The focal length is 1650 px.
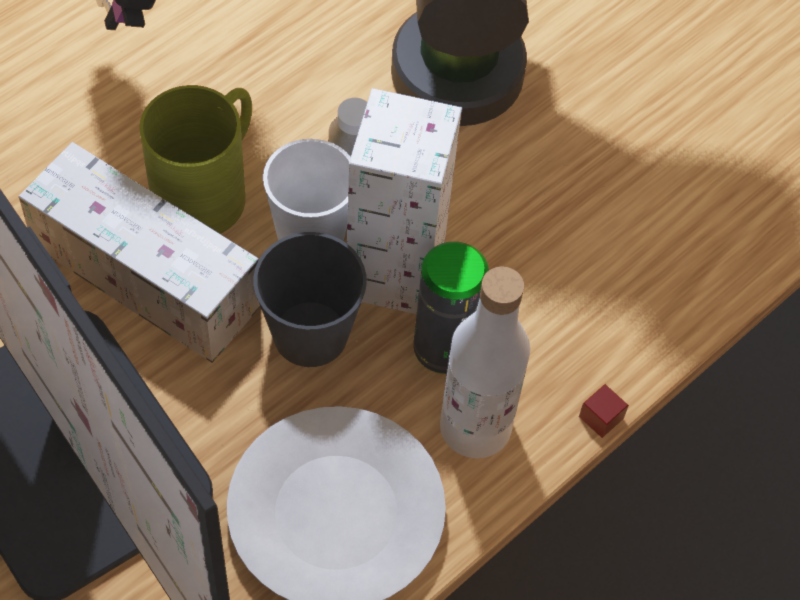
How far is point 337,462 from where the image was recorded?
1.342 metres

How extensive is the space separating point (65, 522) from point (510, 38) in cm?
55.4

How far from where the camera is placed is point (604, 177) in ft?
4.917

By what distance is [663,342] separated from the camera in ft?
4.644

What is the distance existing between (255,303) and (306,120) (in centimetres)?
20.8

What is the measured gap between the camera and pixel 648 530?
2137 mm

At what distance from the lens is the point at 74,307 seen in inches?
36.61

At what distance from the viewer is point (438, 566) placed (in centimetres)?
130.5

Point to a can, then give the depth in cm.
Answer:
(446,299), 128.0 cm

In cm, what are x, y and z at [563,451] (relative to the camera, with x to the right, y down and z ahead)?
(13.5, 12.5, 136.0)

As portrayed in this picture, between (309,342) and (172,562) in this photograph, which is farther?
(309,342)

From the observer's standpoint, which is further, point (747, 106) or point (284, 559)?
point (747, 106)

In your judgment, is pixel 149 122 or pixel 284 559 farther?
pixel 149 122

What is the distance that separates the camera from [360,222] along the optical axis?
4.308ft

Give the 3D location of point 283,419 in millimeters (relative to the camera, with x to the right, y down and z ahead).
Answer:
(-95, 98, 1343)

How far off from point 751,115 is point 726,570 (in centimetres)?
77.9

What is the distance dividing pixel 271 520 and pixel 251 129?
387mm

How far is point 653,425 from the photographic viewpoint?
7.261ft
